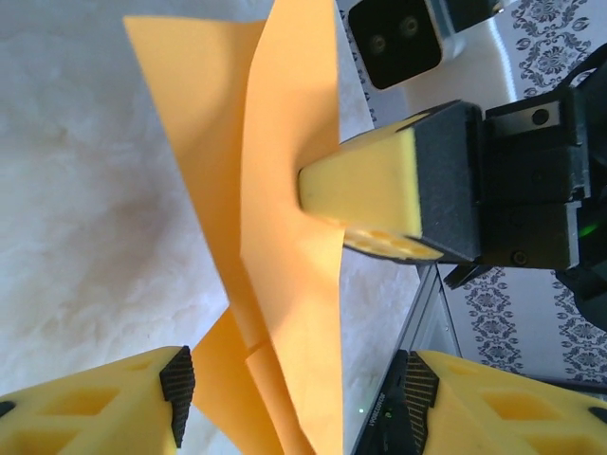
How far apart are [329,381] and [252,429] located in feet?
0.11

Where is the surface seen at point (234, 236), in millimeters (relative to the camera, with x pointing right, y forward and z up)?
(-18, 109, -2)

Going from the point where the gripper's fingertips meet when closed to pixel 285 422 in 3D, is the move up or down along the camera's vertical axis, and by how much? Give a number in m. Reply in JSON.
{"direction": "down", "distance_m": 0.029}

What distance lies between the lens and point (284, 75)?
117mm

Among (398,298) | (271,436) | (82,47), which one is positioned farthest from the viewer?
(398,298)

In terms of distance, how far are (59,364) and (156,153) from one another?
0.412 feet

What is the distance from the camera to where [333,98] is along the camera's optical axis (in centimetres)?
12.8

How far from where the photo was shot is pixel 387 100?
53.8 centimetres

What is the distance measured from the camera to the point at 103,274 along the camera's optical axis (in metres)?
0.20

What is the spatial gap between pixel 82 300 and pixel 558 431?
195 mm

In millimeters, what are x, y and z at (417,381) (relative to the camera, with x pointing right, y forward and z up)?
(28, 87, -35)

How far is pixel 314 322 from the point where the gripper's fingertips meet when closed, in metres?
0.03

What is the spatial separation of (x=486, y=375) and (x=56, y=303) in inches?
7.21

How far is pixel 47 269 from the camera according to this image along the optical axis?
17.4 centimetres

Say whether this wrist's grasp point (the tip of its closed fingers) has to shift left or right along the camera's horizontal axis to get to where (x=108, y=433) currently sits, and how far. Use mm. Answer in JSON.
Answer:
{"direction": "left", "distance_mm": 30}

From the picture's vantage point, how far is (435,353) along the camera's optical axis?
0.284ft

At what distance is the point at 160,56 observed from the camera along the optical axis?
0.10 metres

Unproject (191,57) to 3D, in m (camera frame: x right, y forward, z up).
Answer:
(-0.029, 0.101, 0.047)

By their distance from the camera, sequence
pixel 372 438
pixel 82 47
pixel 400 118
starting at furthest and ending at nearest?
pixel 400 118 > pixel 372 438 > pixel 82 47

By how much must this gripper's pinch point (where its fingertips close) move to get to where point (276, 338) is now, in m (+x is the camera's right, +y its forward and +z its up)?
(-0.007, 0.021, 0.001)

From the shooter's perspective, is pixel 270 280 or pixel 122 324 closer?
pixel 270 280

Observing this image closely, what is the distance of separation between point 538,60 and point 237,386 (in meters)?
0.51

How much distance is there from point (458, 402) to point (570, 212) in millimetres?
101

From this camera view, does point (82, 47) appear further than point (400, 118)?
No

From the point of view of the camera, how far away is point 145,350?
21.0 centimetres

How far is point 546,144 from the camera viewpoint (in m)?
0.14

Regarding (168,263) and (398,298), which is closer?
(168,263)
